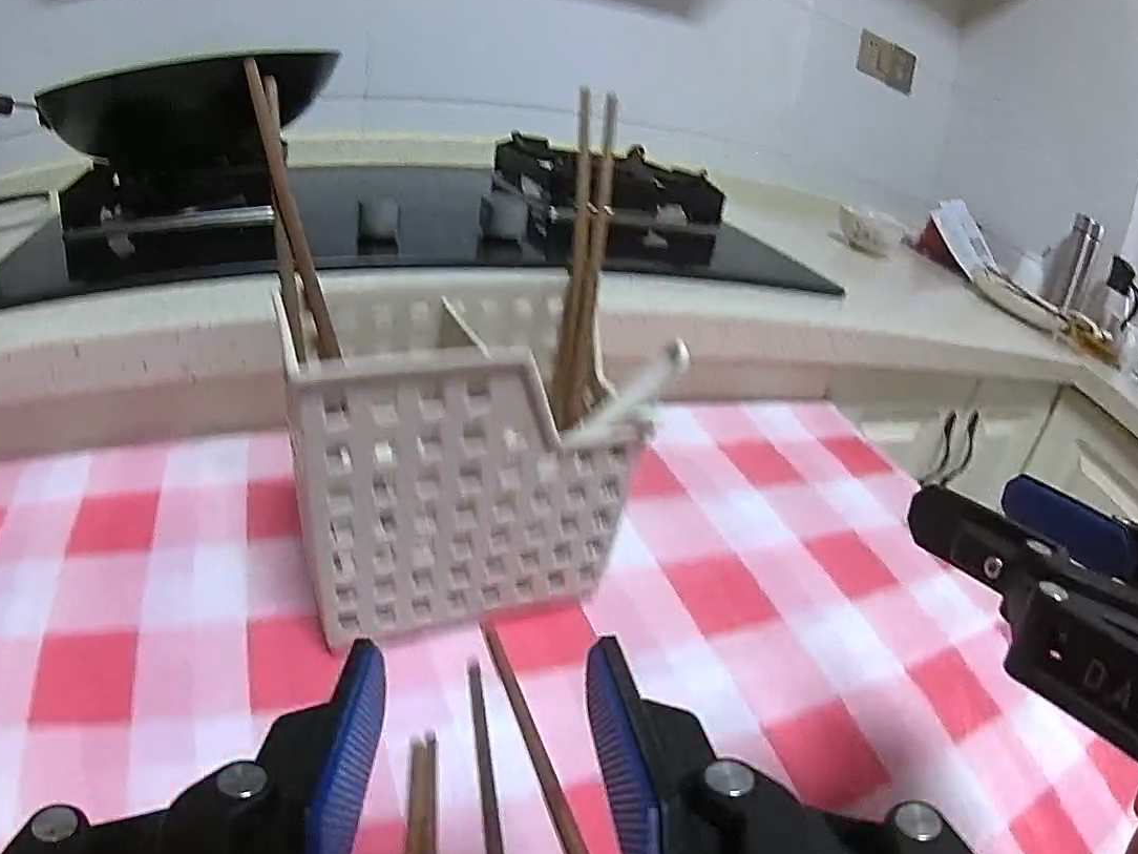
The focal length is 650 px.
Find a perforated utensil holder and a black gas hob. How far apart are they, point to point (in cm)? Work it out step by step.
Perforated utensil holder: at (445, 502), depth ≈ 25.5 cm
Black gas hob: at (66, 261), depth ≈ 42.5 cm
Difference across the image ≈ 38.3 cm
Depth difference = 42.5 - 25.5 = 17.0 cm
Total distance = √(difference across the image² + depth difference²) = √(38.3² + 17.0²) = 41.9 cm
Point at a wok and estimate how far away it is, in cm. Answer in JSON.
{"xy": [160, 118], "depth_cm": 41.9}
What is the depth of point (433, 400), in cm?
22.4
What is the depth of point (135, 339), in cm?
33.8
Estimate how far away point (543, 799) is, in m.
0.243
